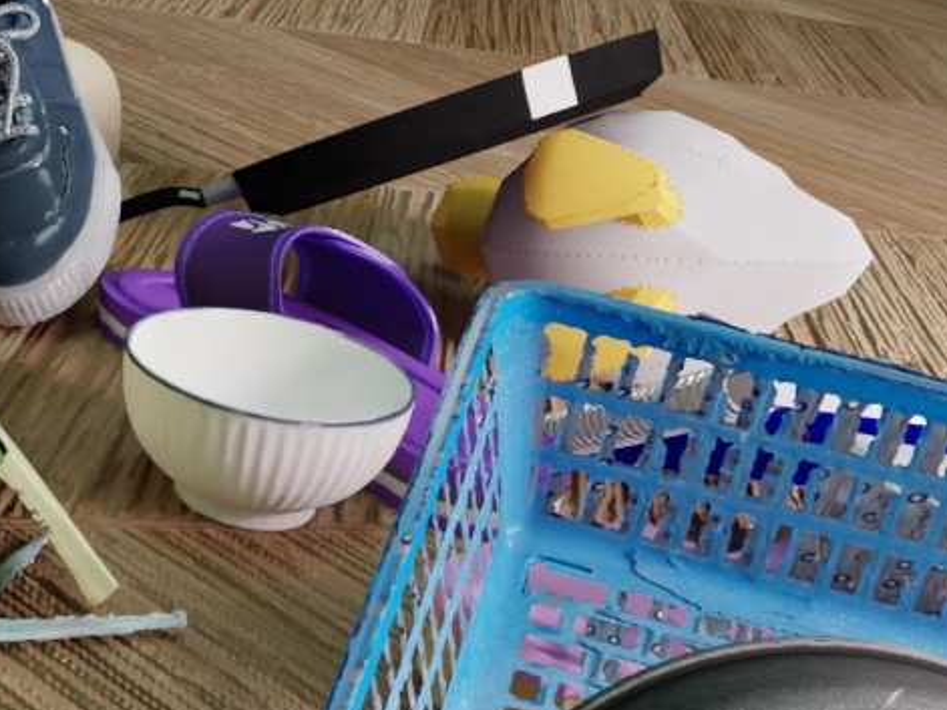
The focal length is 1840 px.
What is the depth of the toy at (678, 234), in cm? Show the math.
Opposite edges: (447, 187), (872, 259)
Real size across the line of sight ≈ 22.9 cm
Size in pixels = √((872 − 447)² + (259 − 187)²) = 431 px
Depth = focal length × real size ÷ size in pixels = 1840 × 22.9 ÷ 431 = 97.8 cm
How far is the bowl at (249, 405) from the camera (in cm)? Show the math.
Opposite edges: (124, 403), (413, 403)
Real size across the line of sight ≈ 11.7 cm
Size in pixels = 413 − 124 = 289 px
Depth = focal length × real size ÷ size in pixels = 1840 × 11.7 ÷ 289 = 74.5 cm
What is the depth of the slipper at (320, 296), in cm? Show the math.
Opposite edges: (102, 277), (420, 463)
Real size across the line of sight ≈ 16.9 cm
Size in pixels = √((420 − 102)² + (463 − 277)²) = 368 px
Depth = focal length × real size ÷ size in pixels = 1840 × 16.9 ÷ 368 = 84.5 cm
